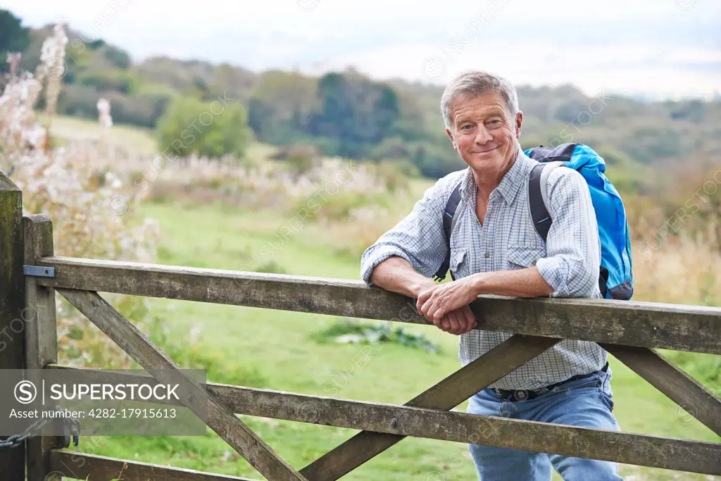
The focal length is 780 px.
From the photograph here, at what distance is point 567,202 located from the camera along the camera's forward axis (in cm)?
265

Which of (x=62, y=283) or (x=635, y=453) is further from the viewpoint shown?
(x=62, y=283)

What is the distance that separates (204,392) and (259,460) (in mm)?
346

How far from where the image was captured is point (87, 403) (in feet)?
17.8

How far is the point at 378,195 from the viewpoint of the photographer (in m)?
13.4

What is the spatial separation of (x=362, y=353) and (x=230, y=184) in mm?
7557

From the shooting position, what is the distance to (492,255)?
2863 mm

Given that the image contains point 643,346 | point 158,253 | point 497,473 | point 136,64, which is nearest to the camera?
point 643,346

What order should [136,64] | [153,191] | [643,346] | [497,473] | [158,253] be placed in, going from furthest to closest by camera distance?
[136,64] > [153,191] > [158,253] > [497,473] > [643,346]

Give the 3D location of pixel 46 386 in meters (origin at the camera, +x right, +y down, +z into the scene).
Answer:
(-1.36, 0.64, 3.38)

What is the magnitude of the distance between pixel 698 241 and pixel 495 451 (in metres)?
6.69

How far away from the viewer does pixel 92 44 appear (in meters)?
18.1

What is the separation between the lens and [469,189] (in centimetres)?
296

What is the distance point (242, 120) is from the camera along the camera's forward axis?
56.7ft

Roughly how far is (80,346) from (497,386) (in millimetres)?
3671

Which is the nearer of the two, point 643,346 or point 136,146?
point 643,346

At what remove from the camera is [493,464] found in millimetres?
3094

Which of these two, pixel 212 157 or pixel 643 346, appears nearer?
pixel 643 346

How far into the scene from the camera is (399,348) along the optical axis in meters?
8.26

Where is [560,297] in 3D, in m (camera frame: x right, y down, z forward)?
(0.66, 0.19, 2.58)

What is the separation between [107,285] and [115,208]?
2953mm

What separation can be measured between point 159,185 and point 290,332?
23.7 feet

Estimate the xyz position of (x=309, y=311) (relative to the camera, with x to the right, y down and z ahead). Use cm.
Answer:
(-19, 27, 294)
